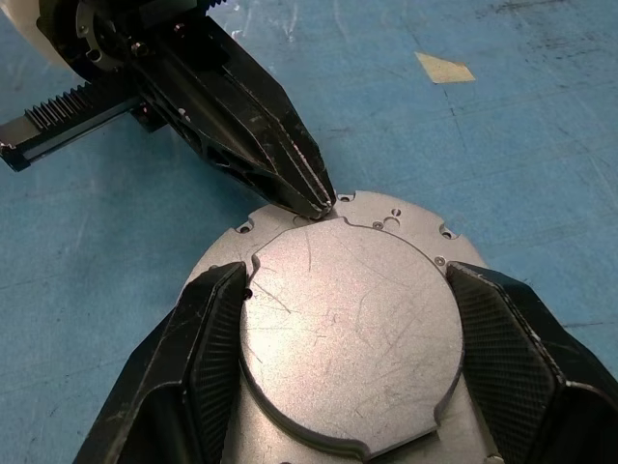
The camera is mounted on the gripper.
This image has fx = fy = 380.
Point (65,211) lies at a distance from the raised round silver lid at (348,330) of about 13 cm.
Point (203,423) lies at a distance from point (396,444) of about 4 cm.
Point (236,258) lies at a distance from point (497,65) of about 19 cm.
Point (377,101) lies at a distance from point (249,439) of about 17 cm.
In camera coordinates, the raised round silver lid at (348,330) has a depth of 9 cm.
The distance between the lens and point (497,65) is 21 cm.
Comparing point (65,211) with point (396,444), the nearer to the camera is point (396,444).
